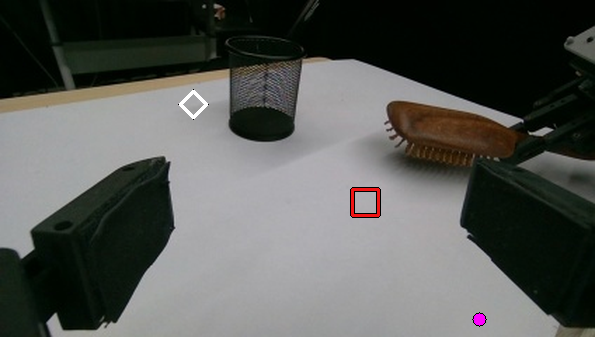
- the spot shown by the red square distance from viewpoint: 11.4 in
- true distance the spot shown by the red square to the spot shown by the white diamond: 10.8 in
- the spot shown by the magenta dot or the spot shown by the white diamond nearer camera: the spot shown by the magenta dot
